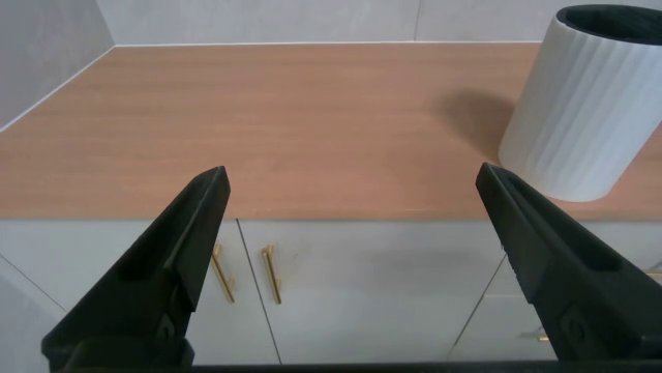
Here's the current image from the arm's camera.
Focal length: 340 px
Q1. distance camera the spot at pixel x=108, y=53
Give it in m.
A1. 0.855 m or so.

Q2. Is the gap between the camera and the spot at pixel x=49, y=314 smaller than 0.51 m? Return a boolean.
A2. False

